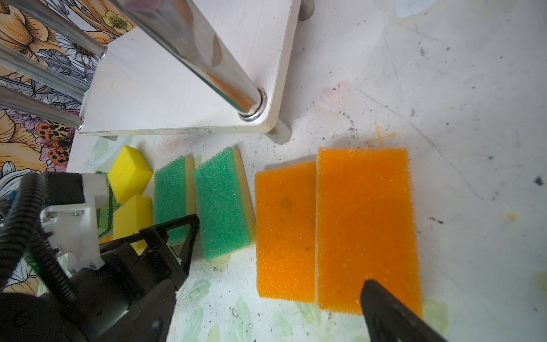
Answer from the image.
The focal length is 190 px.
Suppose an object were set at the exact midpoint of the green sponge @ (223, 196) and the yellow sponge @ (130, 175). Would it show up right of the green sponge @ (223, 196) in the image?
no
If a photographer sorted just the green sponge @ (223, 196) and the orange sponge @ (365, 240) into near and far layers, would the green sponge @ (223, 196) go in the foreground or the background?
the background
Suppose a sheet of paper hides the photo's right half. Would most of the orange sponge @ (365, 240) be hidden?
yes
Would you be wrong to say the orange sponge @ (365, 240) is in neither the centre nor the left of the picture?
no
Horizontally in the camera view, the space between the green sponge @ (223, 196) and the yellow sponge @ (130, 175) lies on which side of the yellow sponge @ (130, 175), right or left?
right
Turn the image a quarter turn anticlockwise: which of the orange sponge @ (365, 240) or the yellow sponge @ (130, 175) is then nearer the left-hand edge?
the yellow sponge
